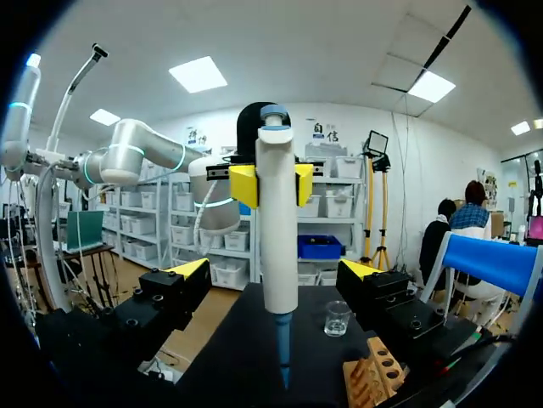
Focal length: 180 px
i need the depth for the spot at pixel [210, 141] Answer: 2.585 metres
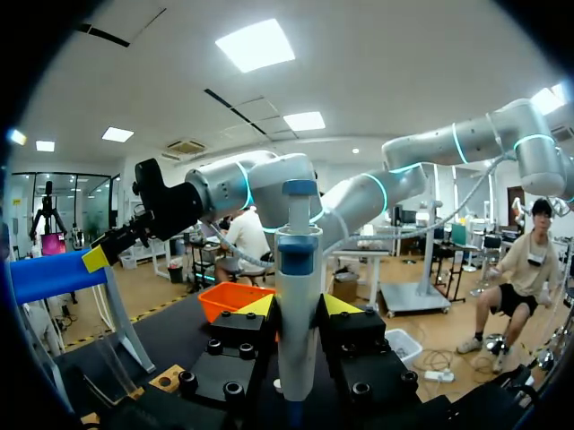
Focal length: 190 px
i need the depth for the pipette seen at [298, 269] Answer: 0.090 metres
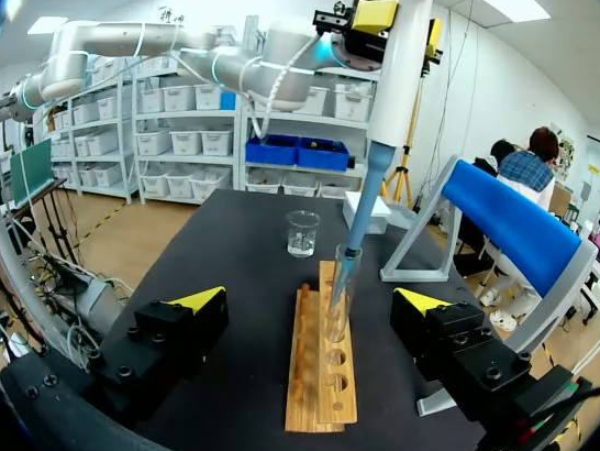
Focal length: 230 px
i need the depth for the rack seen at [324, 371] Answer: 0.198 metres
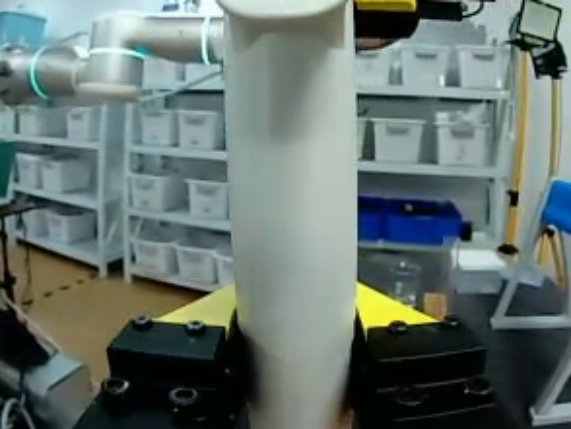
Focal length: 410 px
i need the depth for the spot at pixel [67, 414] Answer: 1.049 metres
